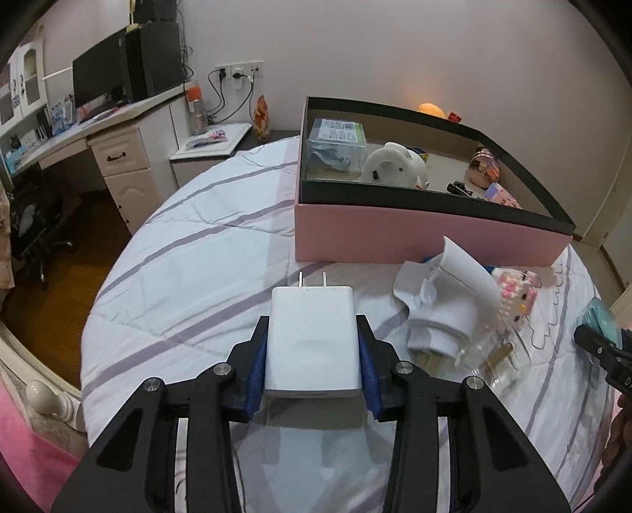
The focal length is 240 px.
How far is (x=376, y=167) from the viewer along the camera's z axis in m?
0.173

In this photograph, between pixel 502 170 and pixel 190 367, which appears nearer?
pixel 190 367

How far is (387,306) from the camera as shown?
0.459ft

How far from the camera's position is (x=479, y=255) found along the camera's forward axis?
15.5cm

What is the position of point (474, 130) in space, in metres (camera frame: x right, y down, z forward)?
(0.261, -0.207, 0.281)

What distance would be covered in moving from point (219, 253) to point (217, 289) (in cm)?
3.0

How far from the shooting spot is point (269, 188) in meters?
0.216

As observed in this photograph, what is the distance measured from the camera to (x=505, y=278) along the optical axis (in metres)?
0.117

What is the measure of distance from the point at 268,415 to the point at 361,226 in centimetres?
11.3

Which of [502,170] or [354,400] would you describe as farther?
[502,170]

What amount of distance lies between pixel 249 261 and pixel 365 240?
76 mm

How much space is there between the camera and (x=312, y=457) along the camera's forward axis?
83mm

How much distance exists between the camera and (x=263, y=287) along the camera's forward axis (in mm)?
145

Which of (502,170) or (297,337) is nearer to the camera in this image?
(297,337)

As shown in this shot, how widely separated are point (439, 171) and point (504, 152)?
0.398ft

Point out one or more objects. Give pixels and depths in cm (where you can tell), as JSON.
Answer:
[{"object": "white charger", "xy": [312, 339], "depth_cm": 9.2}, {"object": "striped bedspread", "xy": [189, 285], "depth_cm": 14.0}, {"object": "white animal toy", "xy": [394, 167], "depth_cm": 16.5}, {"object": "pink box", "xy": [426, 232], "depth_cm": 14.1}, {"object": "clear glass bottle", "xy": [497, 354]}, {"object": "clear plastic container", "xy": [335, 146]}]

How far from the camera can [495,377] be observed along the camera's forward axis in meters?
0.105

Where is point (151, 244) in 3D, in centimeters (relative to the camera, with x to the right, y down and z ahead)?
(-12.3, -1.2, 16.1)
